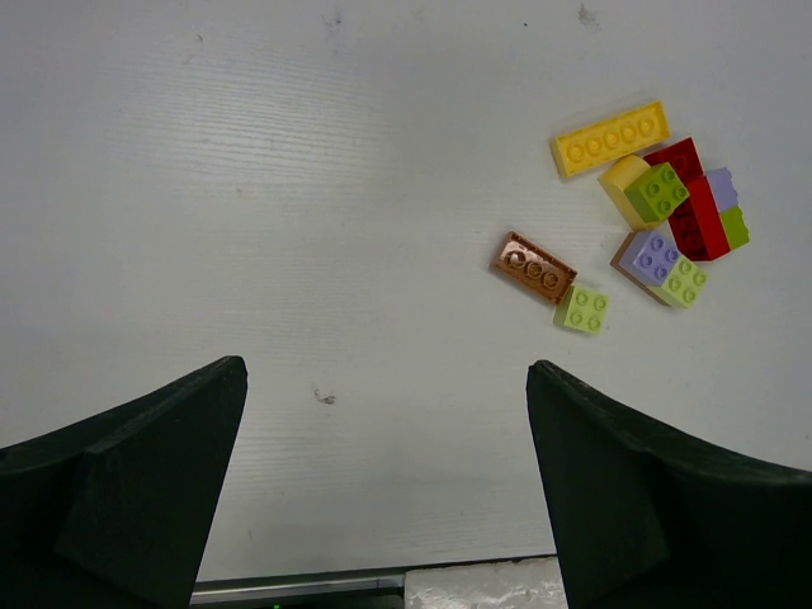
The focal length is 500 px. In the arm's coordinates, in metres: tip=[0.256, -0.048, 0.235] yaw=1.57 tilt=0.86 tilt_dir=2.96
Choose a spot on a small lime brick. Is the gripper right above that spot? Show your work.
Small lime brick: pixel (581, 311)
Going straight down, the gripper lands at: (333, 321)
Error right in the image ≈ 0.186 m
Error up in the image ≈ 0.008 m
Image right, in the arm's axes = (cos(yaw), sin(yaw)) = (cos(1.57), sin(1.57)) = (0.001, 1.000)
Image up, in the arm's axes = (-sin(yaw), cos(yaw)) = (-1.000, 0.001)
Move = error right × image right + error up × image up = 0.186 × (0.001, 1.000) + 0.008 × (-1.000, 0.001) = (-0.008, 0.186) m
Goal = tip + move = (0.256, -0.048) + (-0.008, 0.186) = (0.248, 0.138) m
Distance to move = √((-0.008)² + 0.186²) = 0.186 m
Lined up (within 0.02 m)? 0.186 ≥ 0.02, so no
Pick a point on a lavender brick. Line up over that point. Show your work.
Lavender brick: pixel (650, 256)
Going straight down, the gripper lands at: (333, 321)
Error right in the image ≈ 0.233 m
Error up in the image ≈ 0.050 m
Image right, in the arm's axes = (cos(yaw), sin(yaw)) = (cos(1.57), sin(1.57)) = (0.001, 1.000)
Image up, in the arm's axes = (-sin(yaw), cos(yaw)) = (-1.000, 0.001)
Move = error right × image right + error up × image up = 0.233 × (0.001, 1.000) + 0.050 × (-1.000, 0.001) = (-0.050, 0.233) m
Goal = tip + move = (0.256, -0.048) + (-0.050, 0.233) = (0.206, 0.185) m
Distance to move = √((-0.050)² + 0.233²) = 0.238 m
Lined up before the move (within 0.02 m)? 0.238 ≥ 0.02, so no
